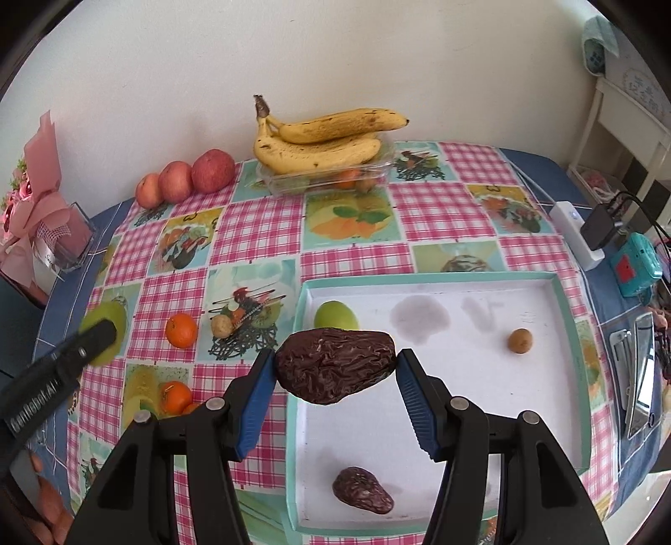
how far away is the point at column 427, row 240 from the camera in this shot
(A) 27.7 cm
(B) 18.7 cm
A
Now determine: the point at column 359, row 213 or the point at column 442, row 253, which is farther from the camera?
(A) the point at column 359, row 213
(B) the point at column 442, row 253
A
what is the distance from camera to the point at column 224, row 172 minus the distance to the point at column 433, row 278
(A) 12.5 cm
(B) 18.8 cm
A
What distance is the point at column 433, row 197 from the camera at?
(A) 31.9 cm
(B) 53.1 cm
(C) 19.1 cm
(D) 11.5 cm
A
